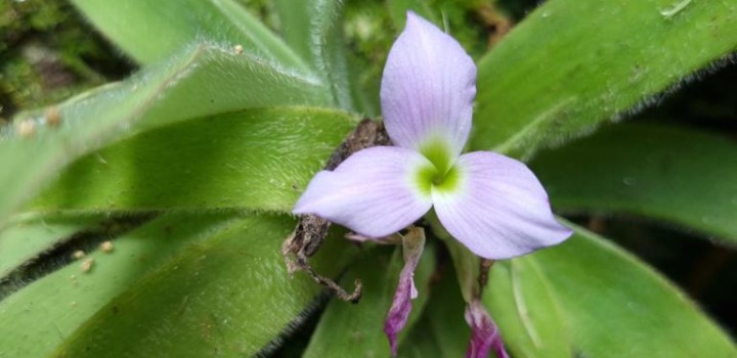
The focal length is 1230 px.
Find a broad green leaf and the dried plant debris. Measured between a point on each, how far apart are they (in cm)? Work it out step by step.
Broad green leaf: pixel (204, 166), depth ≈ 16.8 cm
Dried plant debris: pixel (318, 225), depth ≈ 16.5 cm
Gap in the image plane ≈ 1.8 cm
Depth gap = 16.8 - 16.5 = 0.3 cm
Distance = sqrt(gap in the image plane^2 + depth gap^2) = sqrt(1.8^2 + 0.3^2) = 1.8 cm
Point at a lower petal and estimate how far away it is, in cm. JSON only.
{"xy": [497, 208], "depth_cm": 14.9}
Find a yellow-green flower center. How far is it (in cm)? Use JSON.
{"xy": [437, 169], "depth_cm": 15.9}
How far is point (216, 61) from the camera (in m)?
0.161
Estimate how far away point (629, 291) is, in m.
0.188
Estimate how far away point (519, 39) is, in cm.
18.6
